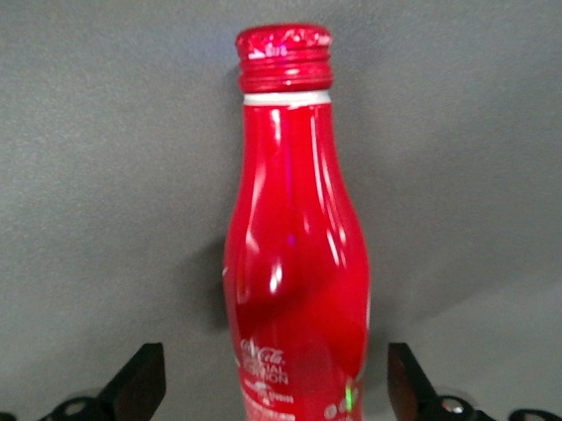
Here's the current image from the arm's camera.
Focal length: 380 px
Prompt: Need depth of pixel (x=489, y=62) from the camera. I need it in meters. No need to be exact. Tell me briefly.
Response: 0.14 meters, roughly.

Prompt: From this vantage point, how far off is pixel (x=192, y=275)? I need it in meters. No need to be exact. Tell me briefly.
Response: Around 0.16 meters.

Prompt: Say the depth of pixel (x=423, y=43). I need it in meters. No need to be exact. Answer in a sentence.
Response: It's about 0.14 meters away.

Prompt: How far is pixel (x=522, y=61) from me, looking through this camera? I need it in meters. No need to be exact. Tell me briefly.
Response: About 0.14 meters.

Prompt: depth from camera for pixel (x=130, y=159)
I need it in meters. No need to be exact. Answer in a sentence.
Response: It's about 0.14 meters away.

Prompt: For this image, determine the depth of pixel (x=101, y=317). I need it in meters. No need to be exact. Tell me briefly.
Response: Close to 0.16 meters.

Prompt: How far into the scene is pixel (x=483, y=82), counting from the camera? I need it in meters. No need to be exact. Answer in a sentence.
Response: Pixel (x=483, y=82) sits about 0.14 meters away.

